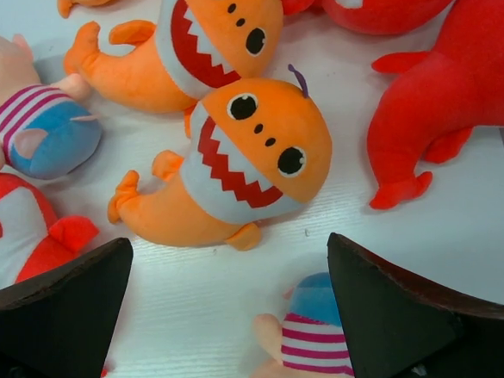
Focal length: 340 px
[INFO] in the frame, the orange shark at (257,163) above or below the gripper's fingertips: Above.
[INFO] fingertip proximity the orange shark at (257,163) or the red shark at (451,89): The orange shark.
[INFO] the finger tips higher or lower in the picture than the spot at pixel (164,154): Lower.
